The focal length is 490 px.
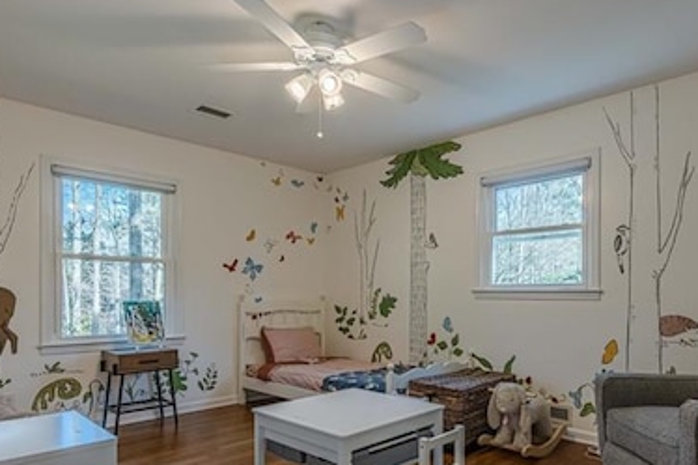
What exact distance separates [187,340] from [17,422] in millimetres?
2959

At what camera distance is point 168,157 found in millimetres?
4406

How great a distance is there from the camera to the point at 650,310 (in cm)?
296

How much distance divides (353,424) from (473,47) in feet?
6.66

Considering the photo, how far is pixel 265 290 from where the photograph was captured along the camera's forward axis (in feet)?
16.0

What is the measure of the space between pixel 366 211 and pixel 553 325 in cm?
223

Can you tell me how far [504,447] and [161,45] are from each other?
3.13 meters

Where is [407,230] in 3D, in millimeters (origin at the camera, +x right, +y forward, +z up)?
(565, 4565, -5)

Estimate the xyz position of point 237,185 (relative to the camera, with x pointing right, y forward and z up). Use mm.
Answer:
(-1013, 4806, 401)

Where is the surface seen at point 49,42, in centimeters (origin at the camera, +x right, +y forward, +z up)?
(-155, 288, 97)

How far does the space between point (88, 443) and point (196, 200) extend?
347cm

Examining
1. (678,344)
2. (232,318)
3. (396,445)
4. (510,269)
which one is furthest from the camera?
(232,318)

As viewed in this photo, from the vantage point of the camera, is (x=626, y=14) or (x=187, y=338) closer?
(x=626, y=14)

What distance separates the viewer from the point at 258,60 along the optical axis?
298cm

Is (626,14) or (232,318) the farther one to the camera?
(232,318)

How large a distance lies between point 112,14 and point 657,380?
10.6 ft

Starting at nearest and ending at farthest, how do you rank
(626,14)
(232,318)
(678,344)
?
(626,14) < (678,344) < (232,318)

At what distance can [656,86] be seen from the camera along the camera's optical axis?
308cm

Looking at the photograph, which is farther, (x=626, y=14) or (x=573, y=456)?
(x=573, y=456)

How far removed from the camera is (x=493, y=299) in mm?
3803

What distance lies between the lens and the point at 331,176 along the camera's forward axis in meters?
5.47

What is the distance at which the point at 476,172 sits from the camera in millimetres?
4038

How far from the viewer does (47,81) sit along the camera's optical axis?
3.39 m
